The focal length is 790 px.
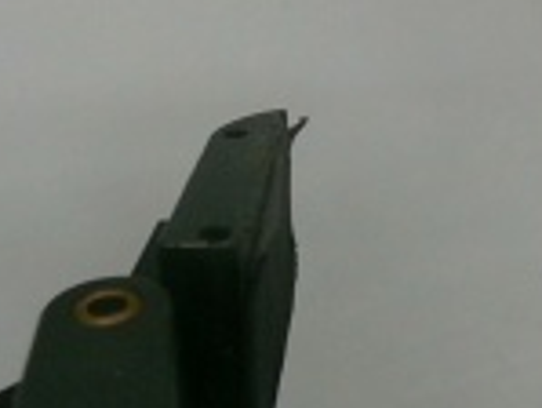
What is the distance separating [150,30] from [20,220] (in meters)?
0.062

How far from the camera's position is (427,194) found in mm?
190

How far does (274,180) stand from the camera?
0.087 metres

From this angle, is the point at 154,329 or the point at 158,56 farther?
the point at 158,56

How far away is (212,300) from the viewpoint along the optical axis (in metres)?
0.076

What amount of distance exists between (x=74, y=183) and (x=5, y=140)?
0.020 metres

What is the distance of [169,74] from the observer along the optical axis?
0.202 metres

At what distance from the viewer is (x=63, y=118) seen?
192 mm

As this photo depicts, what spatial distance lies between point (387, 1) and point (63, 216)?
109 mm

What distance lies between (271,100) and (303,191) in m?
0.028

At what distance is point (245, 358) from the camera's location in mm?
77

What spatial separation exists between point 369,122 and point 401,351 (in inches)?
2.40

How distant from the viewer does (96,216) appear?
0.179 metres

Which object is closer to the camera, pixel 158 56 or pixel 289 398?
pixel 289 398

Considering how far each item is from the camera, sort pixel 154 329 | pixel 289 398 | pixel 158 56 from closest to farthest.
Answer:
1. pixel 154 329
2. pixel 289 398
3. pixel 158 56

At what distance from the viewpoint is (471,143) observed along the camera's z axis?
19.9 cm

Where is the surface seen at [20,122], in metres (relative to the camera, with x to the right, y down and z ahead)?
(-0.058, -0.020, 0.190)

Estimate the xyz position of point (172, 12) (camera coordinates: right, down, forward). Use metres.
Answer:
(-0.026, -0.052, 0.213)

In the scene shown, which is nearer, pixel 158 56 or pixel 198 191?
pixel 198 191

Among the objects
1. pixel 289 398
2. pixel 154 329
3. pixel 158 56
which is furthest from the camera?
pixel 158 56

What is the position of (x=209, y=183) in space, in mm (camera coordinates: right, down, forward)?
(-6, -2, 85)

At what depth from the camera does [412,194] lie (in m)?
0.189
